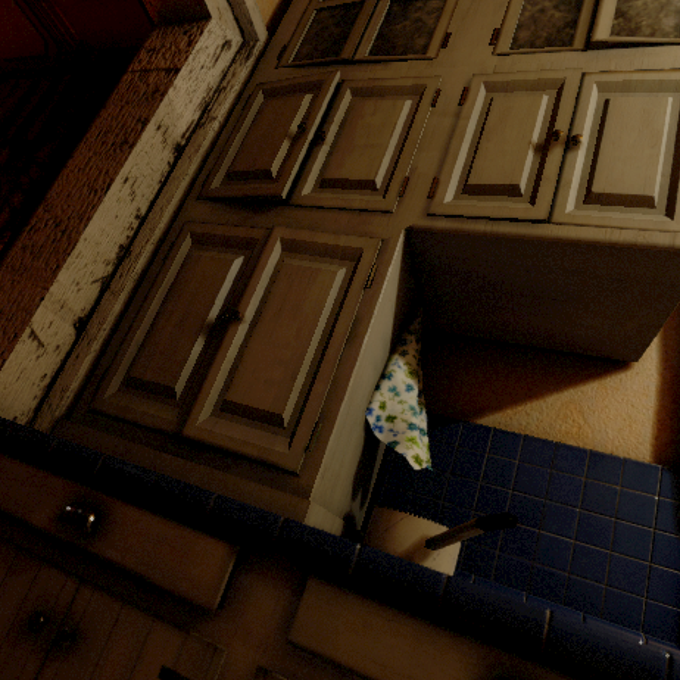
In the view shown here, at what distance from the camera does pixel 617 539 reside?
1.15 metres

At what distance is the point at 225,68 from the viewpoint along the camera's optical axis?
1619mm

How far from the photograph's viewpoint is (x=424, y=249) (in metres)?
1.22

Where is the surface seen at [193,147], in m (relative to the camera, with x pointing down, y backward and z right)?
(-0.58, -1.50, -0.45)

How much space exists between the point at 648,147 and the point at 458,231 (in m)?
0.44

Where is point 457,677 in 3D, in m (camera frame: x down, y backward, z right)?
(0.44, -0.58, 0.15)

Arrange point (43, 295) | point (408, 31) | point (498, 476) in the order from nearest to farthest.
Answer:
point (43, 295) < point (498, 476) < point (408, 31)

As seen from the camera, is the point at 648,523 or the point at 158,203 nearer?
the point at 648,523

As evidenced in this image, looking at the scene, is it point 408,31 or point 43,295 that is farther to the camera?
point 408,31

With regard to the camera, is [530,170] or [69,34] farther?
[69,34]

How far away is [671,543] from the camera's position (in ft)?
3.67

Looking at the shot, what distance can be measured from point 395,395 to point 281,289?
390 mm

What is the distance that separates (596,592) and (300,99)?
1547 millimetres

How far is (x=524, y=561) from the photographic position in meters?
1.17

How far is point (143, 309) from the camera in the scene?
1252 mm

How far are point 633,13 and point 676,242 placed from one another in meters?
0.72

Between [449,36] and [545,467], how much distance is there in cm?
126

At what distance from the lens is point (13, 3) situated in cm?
275

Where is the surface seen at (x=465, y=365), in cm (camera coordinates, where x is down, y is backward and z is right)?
(9, -150, 39)

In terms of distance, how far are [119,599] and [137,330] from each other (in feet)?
2.26

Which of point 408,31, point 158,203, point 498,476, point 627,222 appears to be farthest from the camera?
point 408,31

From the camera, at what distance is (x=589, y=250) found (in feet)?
3.46

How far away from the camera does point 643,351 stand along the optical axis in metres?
1.30
